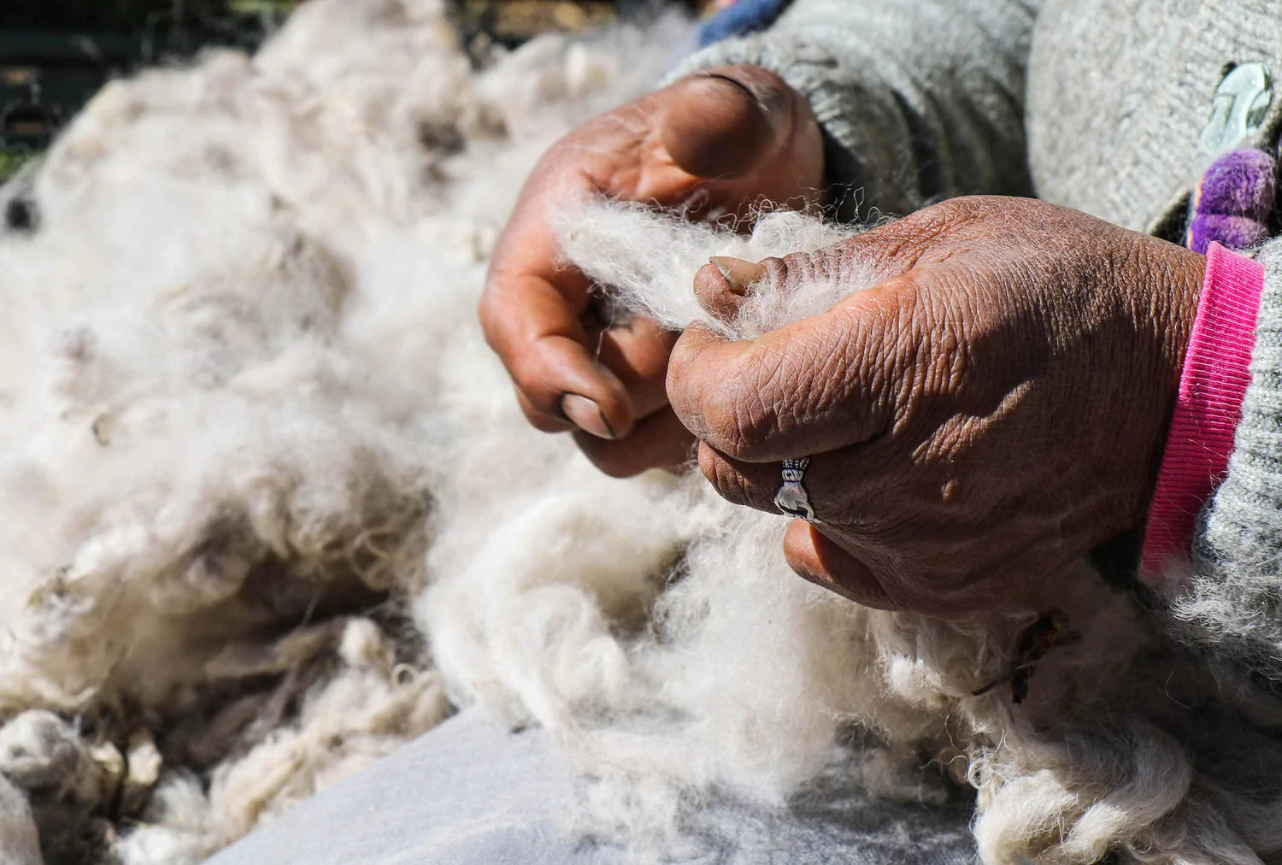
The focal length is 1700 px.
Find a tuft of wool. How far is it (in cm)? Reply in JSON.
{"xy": [682, 248], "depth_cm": 35.2}
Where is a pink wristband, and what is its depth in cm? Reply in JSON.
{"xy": [1204, 408], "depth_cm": 30.7}
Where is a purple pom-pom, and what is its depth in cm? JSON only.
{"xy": [1238, 186], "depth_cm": 34.4}
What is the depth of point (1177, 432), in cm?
30.8
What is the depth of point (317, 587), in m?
0.45
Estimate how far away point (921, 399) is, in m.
0.29
